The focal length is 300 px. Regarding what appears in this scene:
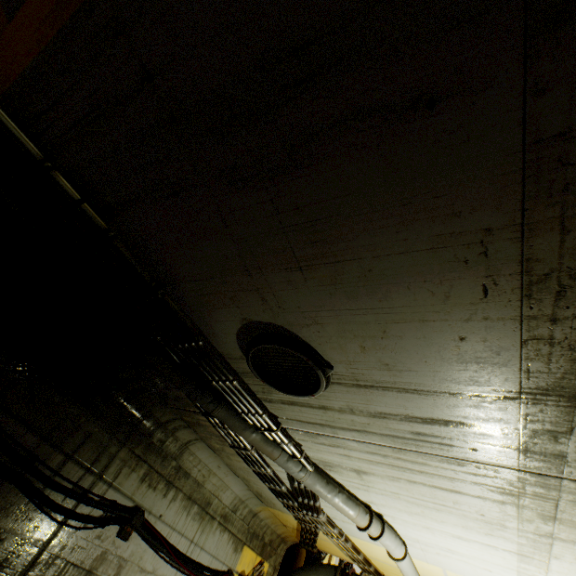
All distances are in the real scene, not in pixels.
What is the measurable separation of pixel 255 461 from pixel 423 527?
248cm

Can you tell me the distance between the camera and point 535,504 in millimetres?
2728

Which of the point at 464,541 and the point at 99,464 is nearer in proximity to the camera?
the point at 464,541

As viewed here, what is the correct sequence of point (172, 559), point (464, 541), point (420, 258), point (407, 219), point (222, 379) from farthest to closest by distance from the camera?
1. point (172, 559)
2. point (464, 541)
3. point (222, 379)
4. point (420, 258)
5. point (407, 219)

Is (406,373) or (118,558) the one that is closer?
(406,373)

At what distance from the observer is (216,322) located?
280 centimetres

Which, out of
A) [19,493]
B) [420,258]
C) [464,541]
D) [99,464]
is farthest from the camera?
[99,464]

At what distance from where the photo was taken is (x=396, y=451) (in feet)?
10.1

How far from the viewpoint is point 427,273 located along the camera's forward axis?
1.69m

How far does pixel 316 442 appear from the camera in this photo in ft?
11.9

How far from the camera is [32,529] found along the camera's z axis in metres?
3.55

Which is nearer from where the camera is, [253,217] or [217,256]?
[253,217]

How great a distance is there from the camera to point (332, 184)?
157 cm

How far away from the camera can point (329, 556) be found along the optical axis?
32.3ft

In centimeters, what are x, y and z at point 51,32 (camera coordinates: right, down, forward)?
(-129, -139, 162)

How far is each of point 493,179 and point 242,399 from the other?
3.01 metres

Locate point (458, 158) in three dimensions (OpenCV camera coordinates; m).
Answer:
(0.74, -0.57, 1.29)

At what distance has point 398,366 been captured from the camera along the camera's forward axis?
7.41 ft

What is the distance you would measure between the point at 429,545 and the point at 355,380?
152 inches

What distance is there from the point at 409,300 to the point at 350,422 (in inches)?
69.0

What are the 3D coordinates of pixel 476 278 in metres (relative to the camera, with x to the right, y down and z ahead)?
(1.01, -0.05, 1.60)

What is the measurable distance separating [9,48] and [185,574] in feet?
23.7

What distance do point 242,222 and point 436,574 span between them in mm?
6945
